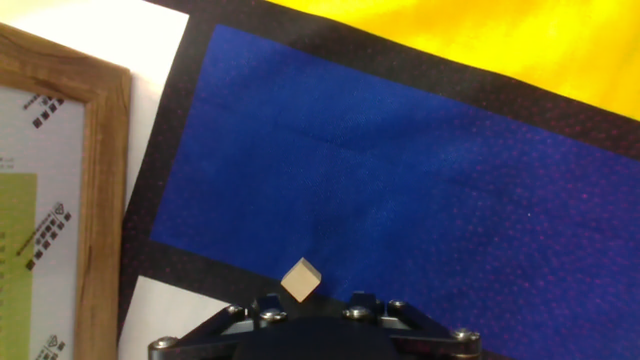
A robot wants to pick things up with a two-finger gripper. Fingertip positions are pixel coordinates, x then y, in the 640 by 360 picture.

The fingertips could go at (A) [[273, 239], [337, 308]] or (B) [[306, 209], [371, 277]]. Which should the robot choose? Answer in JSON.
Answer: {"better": "A", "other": "misses"}

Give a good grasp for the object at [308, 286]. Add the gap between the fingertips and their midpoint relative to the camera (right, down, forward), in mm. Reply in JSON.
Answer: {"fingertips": [[281, 256], [323, 297]], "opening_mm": 41, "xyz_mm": [-14, 70, 314]}

